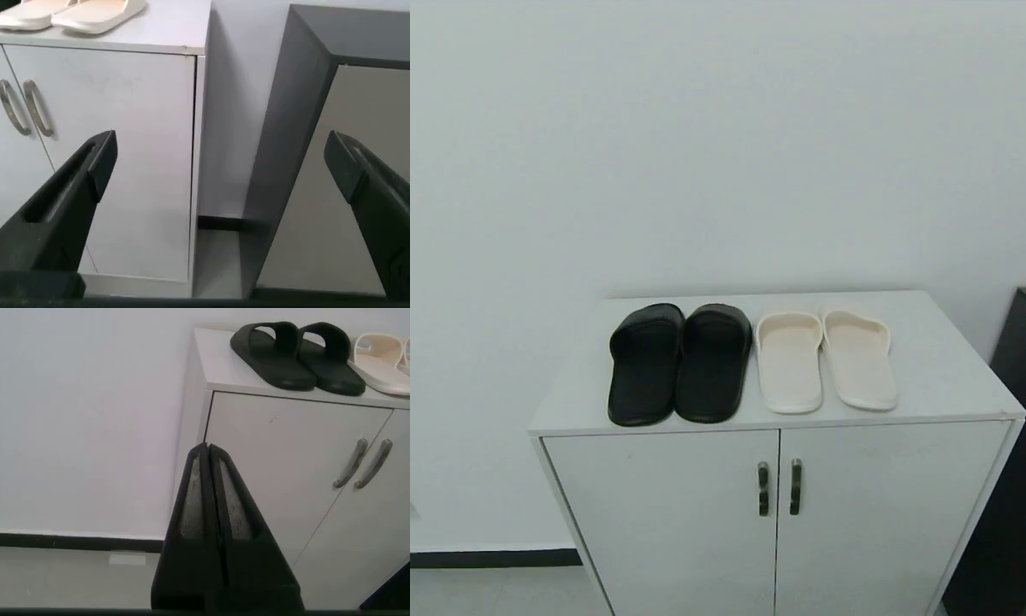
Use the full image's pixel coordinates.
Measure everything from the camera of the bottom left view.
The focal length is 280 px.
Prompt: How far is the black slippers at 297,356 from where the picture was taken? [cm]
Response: around 48.1 cm

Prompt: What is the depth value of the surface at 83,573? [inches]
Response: around 38.0 in

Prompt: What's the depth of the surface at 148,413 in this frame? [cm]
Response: around 72.5 cm

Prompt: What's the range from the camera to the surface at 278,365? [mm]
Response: around 420 mm

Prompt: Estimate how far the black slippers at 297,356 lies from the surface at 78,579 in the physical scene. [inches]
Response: around 38.2 in

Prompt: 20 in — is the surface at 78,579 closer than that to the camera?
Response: no

